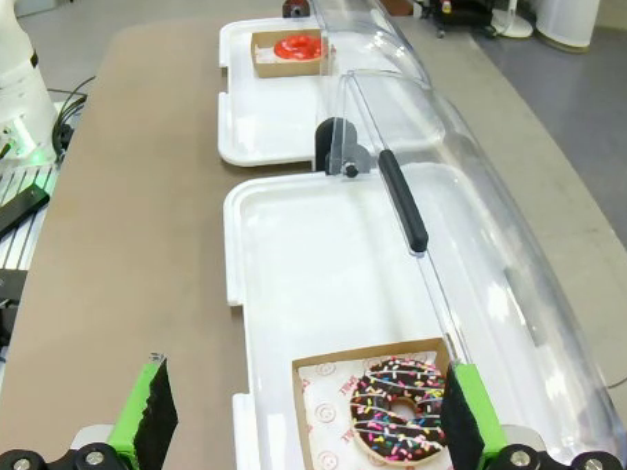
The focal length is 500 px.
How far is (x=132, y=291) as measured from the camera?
0.522 metres

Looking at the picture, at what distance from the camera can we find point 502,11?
3.001m

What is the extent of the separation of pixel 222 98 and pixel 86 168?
0.228 metres

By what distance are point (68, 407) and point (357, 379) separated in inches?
11.00

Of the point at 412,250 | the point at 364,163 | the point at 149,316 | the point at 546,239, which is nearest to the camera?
the point at 412,250

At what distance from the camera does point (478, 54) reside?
8.955ft

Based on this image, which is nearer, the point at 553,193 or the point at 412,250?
the point at 412,250

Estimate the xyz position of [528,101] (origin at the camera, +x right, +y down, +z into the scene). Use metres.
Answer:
(1.137, -0.695, 2.404)

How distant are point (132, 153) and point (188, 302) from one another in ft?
0.949

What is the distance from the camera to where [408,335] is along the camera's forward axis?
481 mm

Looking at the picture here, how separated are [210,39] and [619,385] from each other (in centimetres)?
154.3

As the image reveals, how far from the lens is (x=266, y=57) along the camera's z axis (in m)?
0.852

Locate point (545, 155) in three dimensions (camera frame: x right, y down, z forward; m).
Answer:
(1.059, -0.360, 2.099)

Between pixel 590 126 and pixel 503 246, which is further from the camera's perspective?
pixel 590 126

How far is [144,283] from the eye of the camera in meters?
0.530

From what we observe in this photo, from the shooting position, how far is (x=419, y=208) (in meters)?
0.341

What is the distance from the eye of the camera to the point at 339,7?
1.944 ft

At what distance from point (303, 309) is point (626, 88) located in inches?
118.71

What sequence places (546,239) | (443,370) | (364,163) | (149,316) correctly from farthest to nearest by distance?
1. (546,239)
2. (364,163)
3. (149,316)
4. (443,370)

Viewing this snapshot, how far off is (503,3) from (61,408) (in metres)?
3.542

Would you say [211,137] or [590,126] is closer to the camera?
[211,137]

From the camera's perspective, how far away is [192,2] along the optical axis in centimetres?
325.5

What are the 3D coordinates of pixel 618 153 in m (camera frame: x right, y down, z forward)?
(1.513, -0.395, 2.138)
